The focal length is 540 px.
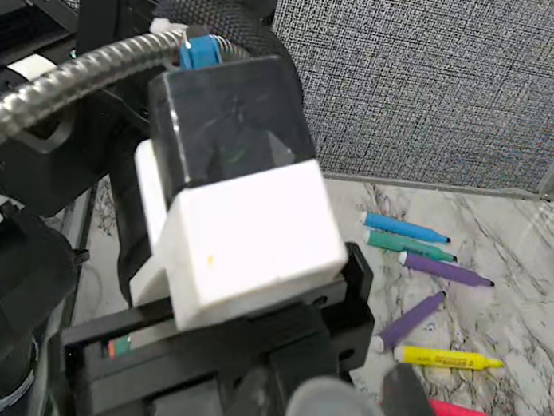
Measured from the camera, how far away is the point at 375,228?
67.9 centimetres

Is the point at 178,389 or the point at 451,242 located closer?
the point at 178,389

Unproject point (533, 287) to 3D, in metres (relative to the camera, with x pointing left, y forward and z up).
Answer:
(-0.331, 0.683, -0.091)

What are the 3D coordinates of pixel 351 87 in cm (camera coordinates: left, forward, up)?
(-10.5, 73.0, 16.0)

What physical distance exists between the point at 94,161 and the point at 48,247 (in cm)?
16.7

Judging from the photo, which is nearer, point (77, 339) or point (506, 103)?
point (77, 339)

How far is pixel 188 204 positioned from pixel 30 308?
1.001ft

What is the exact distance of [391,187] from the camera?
29.43 inches

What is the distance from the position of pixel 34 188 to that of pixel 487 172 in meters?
0.77

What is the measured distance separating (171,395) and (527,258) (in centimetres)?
66.6

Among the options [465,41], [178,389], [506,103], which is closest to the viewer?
[178,389]

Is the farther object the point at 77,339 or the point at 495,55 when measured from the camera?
the point at 495,55

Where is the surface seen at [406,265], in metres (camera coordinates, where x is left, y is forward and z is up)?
(-0.160, 0.656, -0.060)

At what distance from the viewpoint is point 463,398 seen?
556mm

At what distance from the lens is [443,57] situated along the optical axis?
0.71m

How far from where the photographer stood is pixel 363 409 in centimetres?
8.0

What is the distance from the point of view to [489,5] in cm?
66.2

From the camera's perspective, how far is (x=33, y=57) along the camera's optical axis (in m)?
0.24

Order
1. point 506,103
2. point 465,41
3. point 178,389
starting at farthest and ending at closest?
point 506,103
point 465,41
point 178,389

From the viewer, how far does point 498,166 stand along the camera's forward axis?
85.5 cm

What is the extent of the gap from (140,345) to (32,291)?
0.794ft

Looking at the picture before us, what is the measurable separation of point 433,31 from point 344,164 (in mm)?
238

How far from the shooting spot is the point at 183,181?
0.11 metres
